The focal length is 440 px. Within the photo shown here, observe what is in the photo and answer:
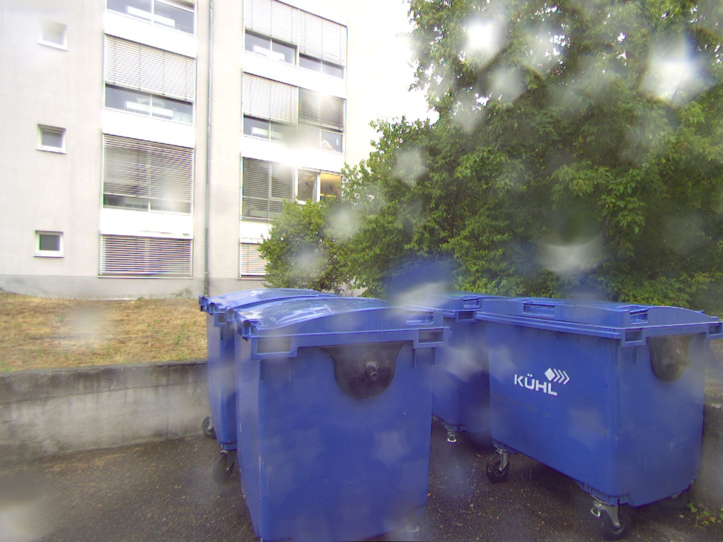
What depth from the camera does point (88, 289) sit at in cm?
1450

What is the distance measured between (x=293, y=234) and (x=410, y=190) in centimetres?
718

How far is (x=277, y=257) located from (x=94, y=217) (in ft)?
19.0

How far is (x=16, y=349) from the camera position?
4926 millimetres

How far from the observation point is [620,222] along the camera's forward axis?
556cm

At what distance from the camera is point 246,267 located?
55.7 feet

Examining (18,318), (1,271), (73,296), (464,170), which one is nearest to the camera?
(464,170)

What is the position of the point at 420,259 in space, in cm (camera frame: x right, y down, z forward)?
(109, -21, 805)

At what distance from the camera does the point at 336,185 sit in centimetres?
875

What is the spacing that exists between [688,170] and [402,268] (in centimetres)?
487

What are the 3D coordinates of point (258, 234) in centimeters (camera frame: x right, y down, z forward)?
(-318, -110, 1405)

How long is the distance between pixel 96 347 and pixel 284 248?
9043mm

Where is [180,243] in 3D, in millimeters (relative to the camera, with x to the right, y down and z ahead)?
(-6235, -930, 15824)

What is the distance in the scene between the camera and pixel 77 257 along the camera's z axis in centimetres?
1438

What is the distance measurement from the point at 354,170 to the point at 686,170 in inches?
232

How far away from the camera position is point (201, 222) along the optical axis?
16.2 metres

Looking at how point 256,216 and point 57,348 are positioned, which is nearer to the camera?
point 57,348

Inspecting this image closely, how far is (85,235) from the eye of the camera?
14476 millimetres

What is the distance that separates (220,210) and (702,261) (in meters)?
14.5

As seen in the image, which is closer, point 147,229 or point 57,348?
point 57,348

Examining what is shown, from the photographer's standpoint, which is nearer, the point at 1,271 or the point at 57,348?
the point at 57,348

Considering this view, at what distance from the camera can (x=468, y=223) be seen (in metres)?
7.14

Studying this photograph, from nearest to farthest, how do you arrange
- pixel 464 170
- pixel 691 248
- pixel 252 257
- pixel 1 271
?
1. pixel 464 170
2. pixel 691 248
3. pixel 1 271
4. pixel 252 257
